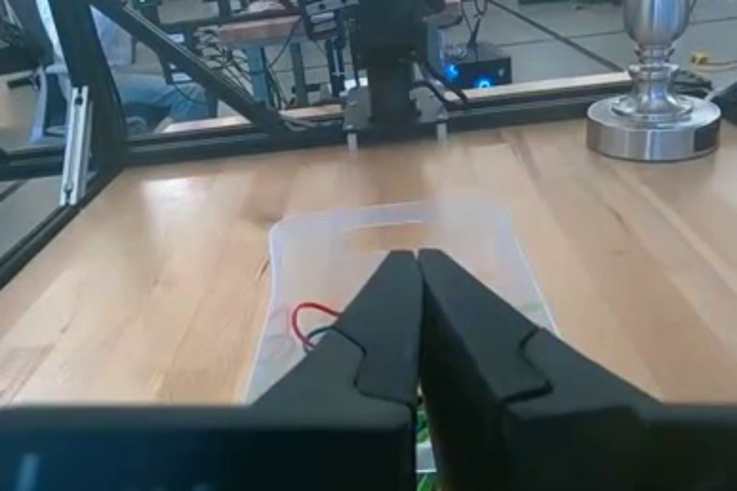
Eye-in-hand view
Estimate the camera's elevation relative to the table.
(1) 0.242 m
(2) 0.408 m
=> 1
